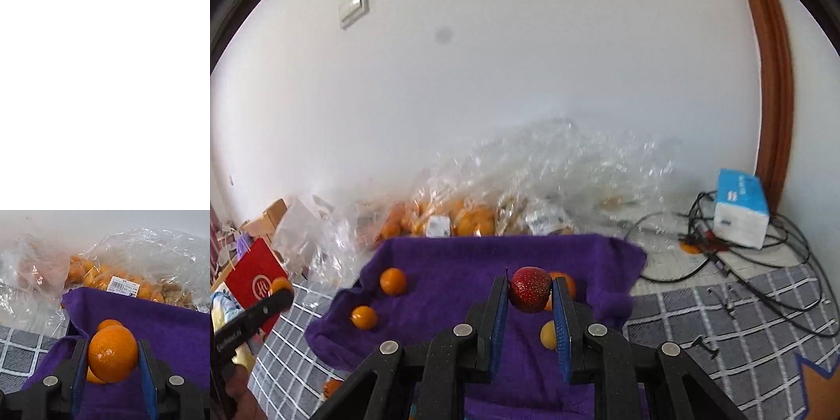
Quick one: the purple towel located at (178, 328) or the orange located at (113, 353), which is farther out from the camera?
The purple towel.

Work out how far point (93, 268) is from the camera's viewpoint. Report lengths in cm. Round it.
Approximately 37 centimetres.

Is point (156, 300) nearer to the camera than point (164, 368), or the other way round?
Point (164, 368).

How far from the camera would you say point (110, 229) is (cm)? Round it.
Approximately 40 centimetres.

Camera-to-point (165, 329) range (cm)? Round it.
Approximately 33 centimetres.

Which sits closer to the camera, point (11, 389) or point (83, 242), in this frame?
Point (11, 389).

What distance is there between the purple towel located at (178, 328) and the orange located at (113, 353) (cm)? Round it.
Approximately 27 centimetres.

